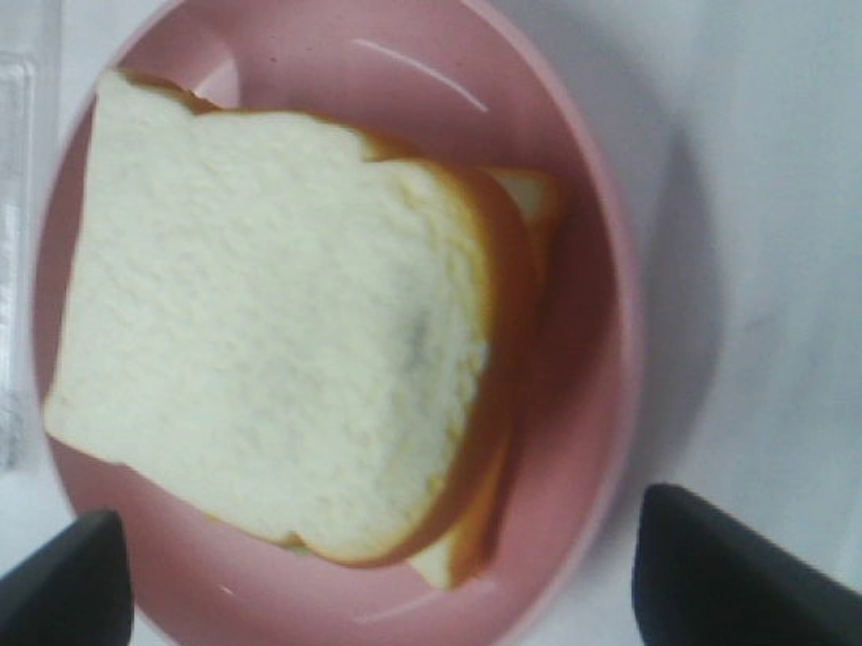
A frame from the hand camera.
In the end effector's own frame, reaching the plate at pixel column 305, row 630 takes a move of 2 cm left, 10 cm down and 10 cm forward.
